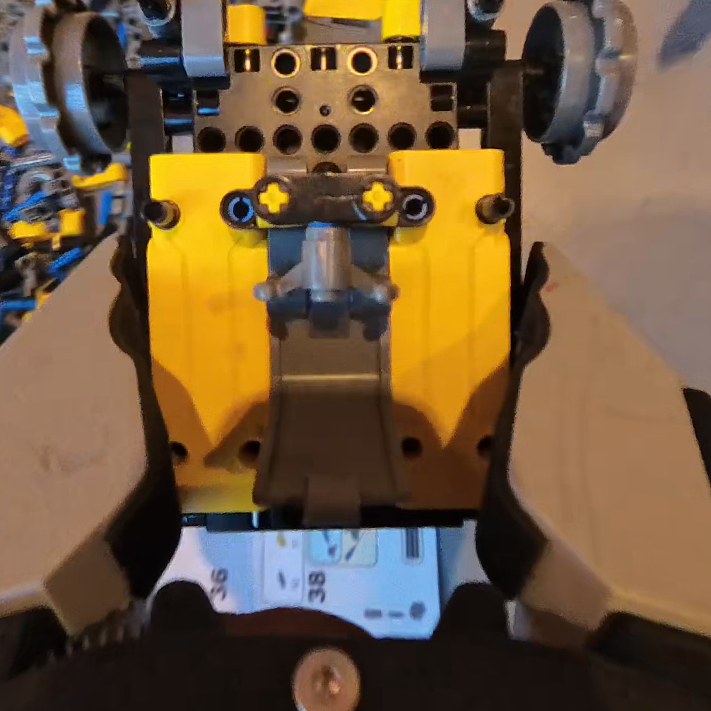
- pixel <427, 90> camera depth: 11.3 centimeters
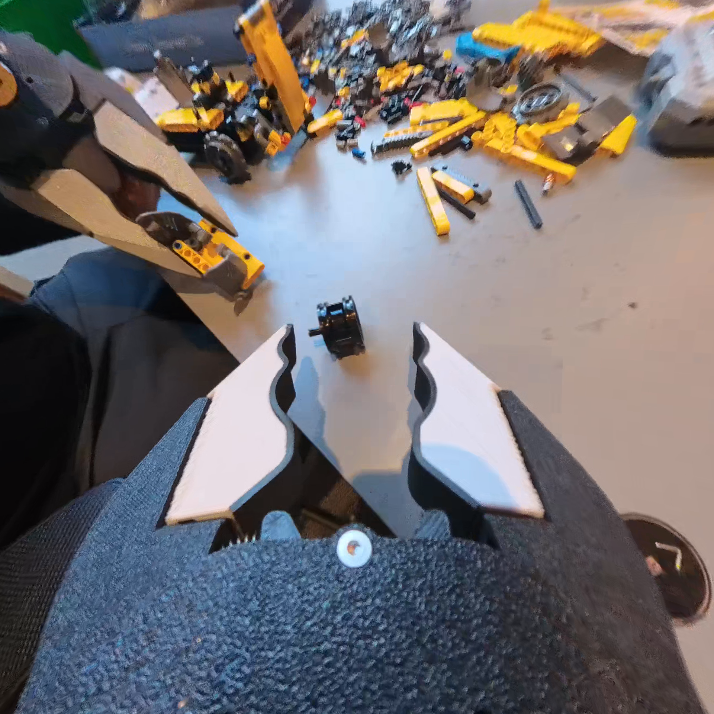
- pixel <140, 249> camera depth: 19.8 centimeters
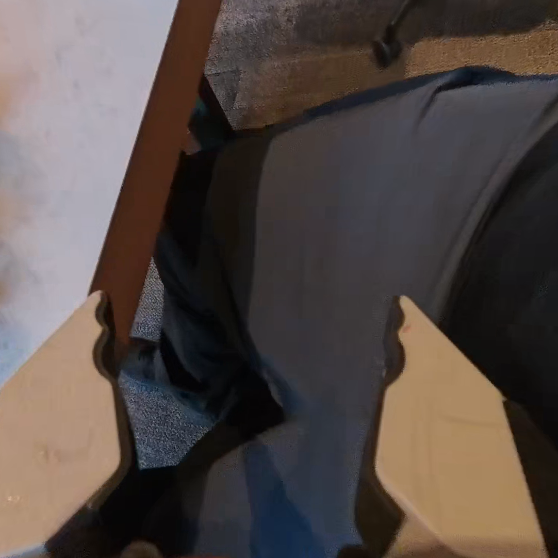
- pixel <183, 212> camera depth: 35.3 centimeters
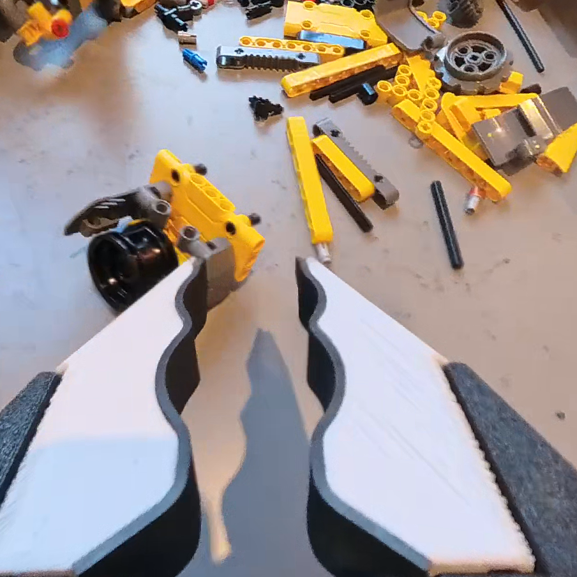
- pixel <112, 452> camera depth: 7.5 centimeters
